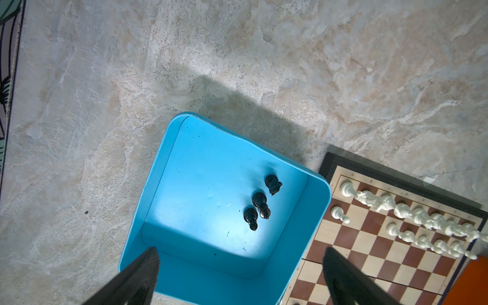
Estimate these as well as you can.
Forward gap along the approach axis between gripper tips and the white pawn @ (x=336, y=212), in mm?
112mm

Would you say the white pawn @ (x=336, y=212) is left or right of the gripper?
right

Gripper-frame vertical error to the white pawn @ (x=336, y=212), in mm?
down 78mm

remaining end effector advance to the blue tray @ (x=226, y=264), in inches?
3.9in

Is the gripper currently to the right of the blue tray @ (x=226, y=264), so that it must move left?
yes

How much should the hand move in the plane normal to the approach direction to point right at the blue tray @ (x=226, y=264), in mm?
left 19mm, down 156mm

